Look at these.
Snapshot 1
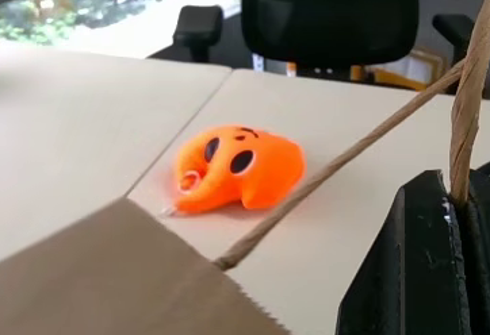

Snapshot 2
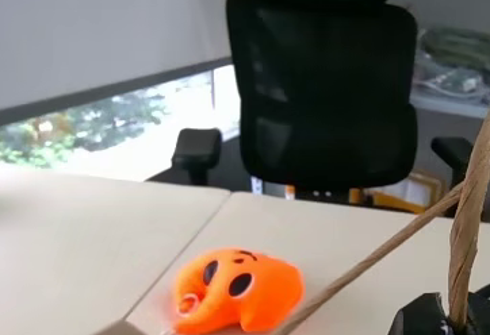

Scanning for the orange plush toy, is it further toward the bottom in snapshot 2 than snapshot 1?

Yes

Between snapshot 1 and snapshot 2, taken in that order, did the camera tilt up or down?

Up

